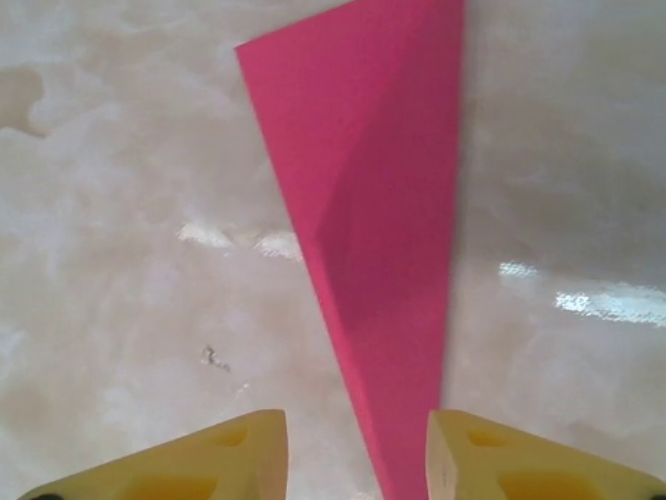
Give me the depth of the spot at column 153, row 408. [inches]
8.1 in, roughly.
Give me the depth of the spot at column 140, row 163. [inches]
8.1 in, roughly.
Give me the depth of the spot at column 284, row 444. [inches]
3.7 in, roughly.
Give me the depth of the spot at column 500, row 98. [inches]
7.2 in, roughly.
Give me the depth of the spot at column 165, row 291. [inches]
8.1 in, roughly.
